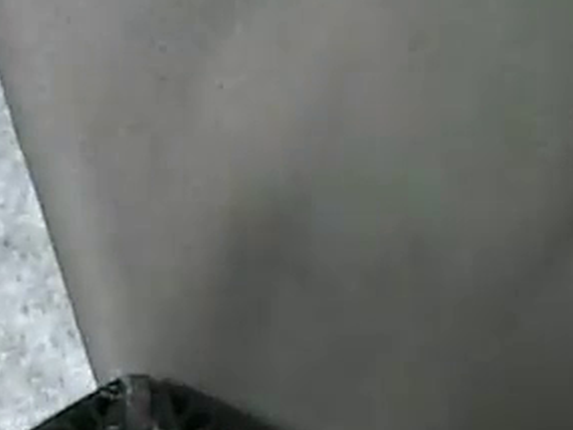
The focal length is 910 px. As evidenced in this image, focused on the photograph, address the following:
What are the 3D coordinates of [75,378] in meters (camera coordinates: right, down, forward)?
(-0.035, 0.027, 0.148)

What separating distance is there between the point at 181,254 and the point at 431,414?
0.046 meters

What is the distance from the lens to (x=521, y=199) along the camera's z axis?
0.466 ft

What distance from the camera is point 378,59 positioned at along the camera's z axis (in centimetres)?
14.0

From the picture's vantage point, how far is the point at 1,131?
140 mm

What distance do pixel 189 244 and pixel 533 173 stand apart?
52 millimetres

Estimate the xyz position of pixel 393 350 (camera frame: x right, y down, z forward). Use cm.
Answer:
(1.6, 2.1, 14.2)

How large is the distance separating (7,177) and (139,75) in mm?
27

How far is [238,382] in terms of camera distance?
140 mm

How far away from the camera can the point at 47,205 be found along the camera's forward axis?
140 mm

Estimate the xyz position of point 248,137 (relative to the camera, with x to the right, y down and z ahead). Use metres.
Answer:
(-0.006, -0.012, 0.139)

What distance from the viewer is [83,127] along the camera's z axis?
5.38 inches

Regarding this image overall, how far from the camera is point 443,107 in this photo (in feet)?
0.462

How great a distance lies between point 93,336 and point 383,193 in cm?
5.0

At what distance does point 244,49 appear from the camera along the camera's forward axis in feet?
0.453

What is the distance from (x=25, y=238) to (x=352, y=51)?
0.193 feet

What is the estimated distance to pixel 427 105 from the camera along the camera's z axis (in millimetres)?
141

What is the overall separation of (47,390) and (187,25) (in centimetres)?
6.3
